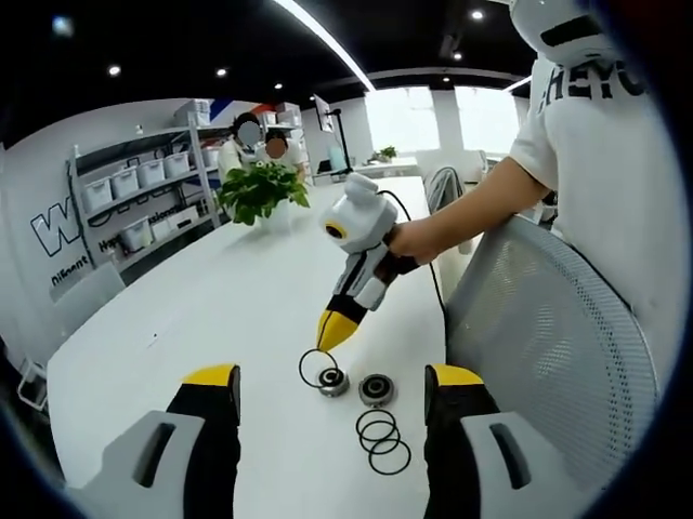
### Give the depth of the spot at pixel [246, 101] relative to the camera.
3214 mm.

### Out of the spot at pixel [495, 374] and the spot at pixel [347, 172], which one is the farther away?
The spot at pixel [347, 172].

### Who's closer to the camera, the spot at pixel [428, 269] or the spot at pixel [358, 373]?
The spot at pixel [358, 373].

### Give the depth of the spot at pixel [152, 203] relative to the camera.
1935 mm.

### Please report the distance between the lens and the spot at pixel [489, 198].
257 mm.

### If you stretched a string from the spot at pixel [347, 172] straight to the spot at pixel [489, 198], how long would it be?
2007 mm.

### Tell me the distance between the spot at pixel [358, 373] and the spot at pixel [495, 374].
177 mm.

